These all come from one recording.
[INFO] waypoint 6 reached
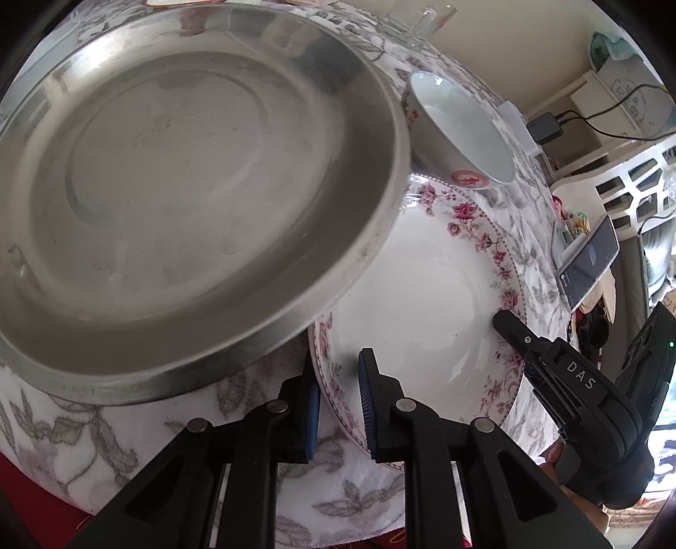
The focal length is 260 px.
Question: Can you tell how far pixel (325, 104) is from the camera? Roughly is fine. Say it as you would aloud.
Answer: Twelve centimetres.

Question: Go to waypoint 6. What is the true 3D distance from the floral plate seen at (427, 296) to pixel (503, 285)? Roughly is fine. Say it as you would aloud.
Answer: Eight centimetres.

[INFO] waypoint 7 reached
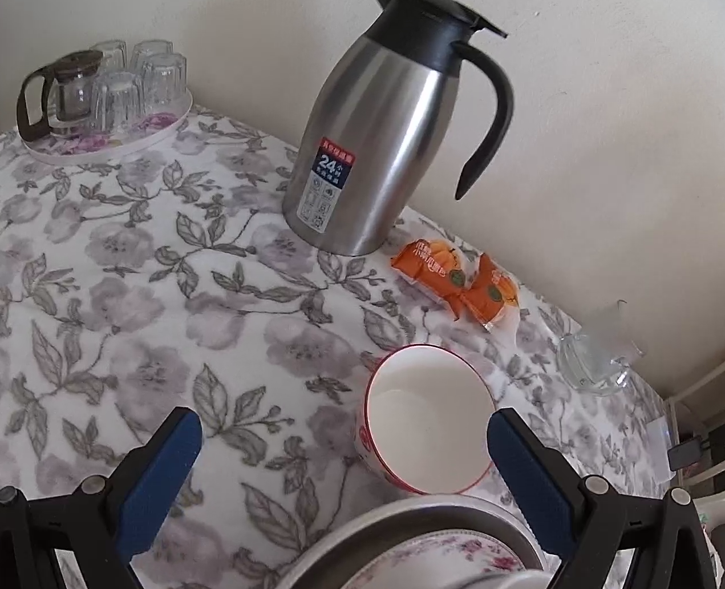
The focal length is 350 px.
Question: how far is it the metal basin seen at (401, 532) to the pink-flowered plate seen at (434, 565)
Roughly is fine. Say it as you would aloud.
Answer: Five centimetres.

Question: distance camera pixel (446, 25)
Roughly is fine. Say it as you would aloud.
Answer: Twenty-one centimetres.

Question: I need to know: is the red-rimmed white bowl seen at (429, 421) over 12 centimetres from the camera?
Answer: Yep.

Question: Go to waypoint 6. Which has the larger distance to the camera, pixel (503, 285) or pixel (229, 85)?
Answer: Pixel (503, 285).

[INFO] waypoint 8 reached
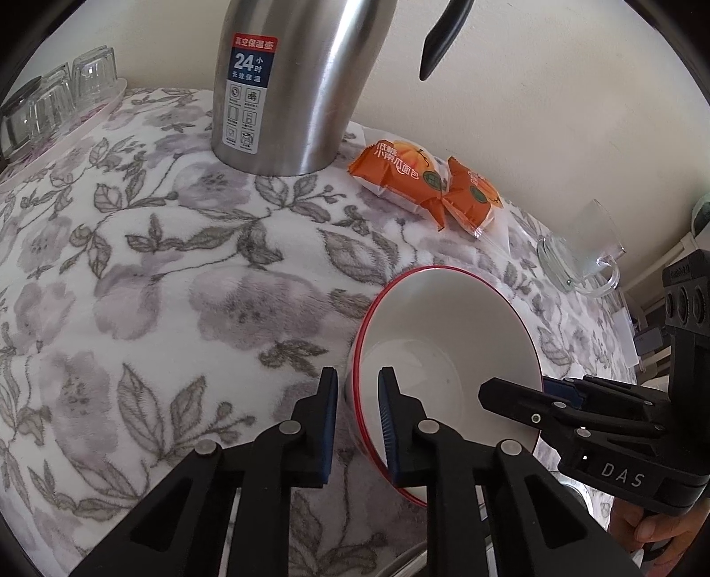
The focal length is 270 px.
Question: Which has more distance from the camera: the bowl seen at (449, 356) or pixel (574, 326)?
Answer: Pixel (574, 326).

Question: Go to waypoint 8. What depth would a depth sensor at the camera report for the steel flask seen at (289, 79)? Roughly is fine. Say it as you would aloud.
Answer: Fourteen centimetres.

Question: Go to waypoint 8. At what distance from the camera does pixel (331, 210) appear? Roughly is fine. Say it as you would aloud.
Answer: Twenty-one centimetres.

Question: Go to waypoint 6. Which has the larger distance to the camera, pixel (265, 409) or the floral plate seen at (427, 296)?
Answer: The floral plate seen at (427, 296).

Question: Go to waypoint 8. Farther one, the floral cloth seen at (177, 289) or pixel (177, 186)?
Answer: Pixel (177, 186).

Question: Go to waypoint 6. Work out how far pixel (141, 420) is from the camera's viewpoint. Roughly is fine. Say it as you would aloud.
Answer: Nine centimetres.

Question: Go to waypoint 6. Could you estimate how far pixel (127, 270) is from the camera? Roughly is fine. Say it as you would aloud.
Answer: Eight centimetres.

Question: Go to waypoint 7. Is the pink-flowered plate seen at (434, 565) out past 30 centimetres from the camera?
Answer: Nope.

